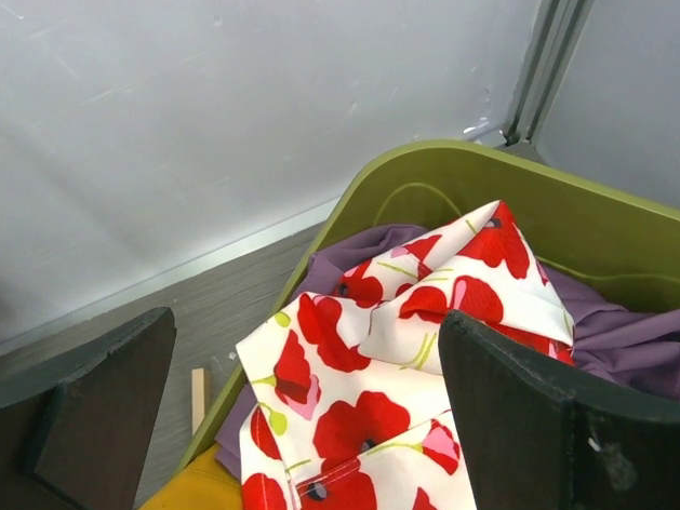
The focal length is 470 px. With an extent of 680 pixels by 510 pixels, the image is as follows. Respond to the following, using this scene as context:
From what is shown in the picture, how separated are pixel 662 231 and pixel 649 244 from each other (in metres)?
0.018

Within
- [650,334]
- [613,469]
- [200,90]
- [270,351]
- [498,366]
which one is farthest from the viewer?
[200,90]

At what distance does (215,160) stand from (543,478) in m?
0.401

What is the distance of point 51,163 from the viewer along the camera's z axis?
360mm

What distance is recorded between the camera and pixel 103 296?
1.722 feet

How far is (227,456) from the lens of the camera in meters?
0.279

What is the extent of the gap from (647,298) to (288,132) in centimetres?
32.9

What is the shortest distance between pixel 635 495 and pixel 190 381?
461 millimetres

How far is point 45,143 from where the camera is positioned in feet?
1.126

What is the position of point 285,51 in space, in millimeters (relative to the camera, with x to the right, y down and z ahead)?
(-43, -159, 365)

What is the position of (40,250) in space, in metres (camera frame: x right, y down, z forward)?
(-0.292, -0.005, 0.436)

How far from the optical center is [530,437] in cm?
9.0

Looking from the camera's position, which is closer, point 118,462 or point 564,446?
point 564,446

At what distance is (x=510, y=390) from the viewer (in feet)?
0.322

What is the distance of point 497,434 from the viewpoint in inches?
4.14

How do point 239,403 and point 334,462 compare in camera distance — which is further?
point 239,403

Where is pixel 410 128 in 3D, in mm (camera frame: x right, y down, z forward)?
(74, -136, 508)

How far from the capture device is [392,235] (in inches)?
16.28

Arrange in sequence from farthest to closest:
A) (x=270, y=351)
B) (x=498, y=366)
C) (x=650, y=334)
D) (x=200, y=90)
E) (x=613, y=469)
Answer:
(x=200, y=90) → (x=650, y=334) → (x=270, y=351) → (x=498, y=366) → (x=613, y=469)

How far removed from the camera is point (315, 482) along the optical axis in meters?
0.246

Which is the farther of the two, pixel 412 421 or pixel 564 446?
pixel 412 421

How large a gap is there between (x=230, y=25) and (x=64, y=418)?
0.314m

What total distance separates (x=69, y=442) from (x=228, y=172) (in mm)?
392
